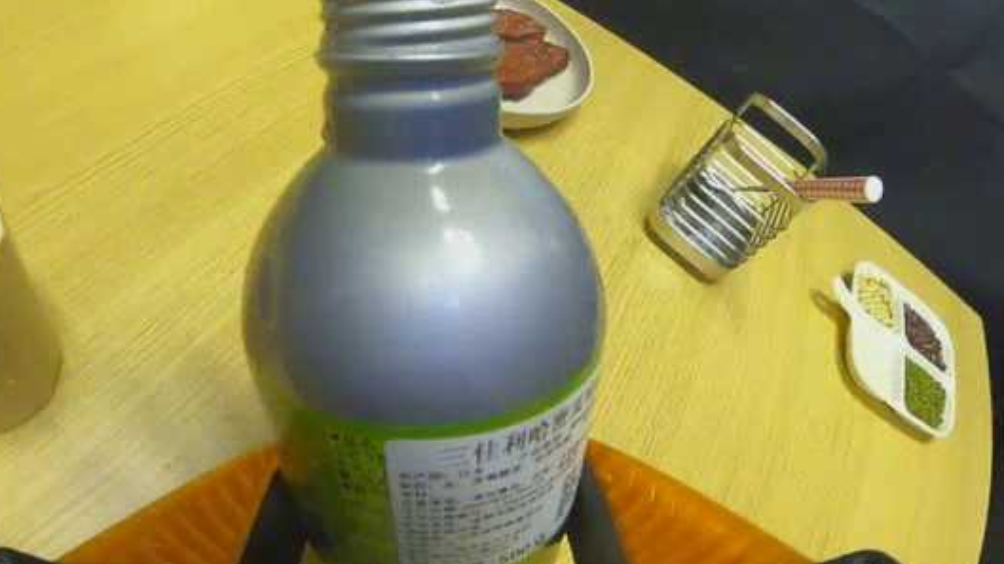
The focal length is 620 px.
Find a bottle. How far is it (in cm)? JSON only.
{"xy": [424, 316], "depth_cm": 8.1}
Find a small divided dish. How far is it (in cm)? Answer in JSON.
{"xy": [898, 348], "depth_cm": 37.5}
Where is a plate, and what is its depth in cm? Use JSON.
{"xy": [570, 90], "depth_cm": 43.8}
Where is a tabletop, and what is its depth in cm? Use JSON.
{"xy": [126, 126], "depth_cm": 33.2}
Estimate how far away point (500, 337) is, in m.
0.08
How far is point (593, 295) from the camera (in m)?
0.10
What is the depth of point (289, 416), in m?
0.09
